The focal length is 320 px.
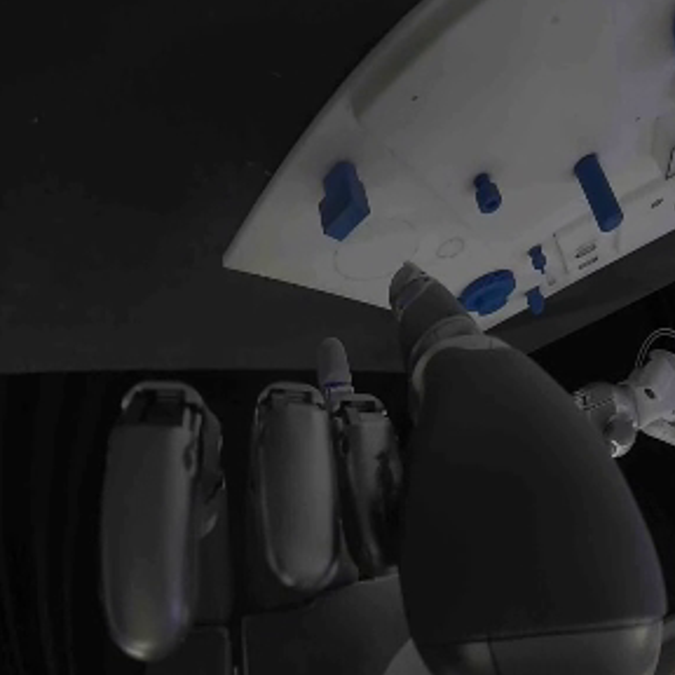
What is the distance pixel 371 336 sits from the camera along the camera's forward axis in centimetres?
36.4

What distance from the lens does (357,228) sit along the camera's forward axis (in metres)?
0.198

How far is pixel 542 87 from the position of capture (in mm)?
106

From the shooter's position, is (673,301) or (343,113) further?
(673,301)

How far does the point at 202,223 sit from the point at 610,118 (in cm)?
23.1

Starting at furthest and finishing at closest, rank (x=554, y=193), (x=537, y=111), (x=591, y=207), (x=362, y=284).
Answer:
(x=362, y=284) > (x=554, y=193) > (x=591, y=207) > (x=537, y=111)

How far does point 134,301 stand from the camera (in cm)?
20.6

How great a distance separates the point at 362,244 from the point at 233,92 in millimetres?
117

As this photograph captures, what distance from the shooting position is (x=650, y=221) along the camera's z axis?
21.3 centimetres

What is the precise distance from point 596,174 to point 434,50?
122 millimetres

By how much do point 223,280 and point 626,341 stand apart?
137.9 centimetres

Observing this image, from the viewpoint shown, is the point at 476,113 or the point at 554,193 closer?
the point at 476,113

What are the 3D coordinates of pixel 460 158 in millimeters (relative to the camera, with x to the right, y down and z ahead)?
(58, -74, 141)

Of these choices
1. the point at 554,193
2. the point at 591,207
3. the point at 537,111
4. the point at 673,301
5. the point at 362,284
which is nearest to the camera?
the point at 537,111

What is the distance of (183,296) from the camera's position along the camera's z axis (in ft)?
0.718

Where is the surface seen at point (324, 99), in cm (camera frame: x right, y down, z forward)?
(-0.9, -8.6, 13.0)

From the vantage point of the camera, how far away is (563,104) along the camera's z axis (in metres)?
0.112

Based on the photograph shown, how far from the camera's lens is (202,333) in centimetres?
26.7

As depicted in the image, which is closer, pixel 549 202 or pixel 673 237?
pixel 549 202

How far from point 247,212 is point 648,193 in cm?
31.8

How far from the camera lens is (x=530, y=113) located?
4.63 inches

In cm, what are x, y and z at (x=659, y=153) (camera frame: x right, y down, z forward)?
(21.5, -11.8, 13.1)

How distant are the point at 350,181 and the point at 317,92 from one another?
3.7cm
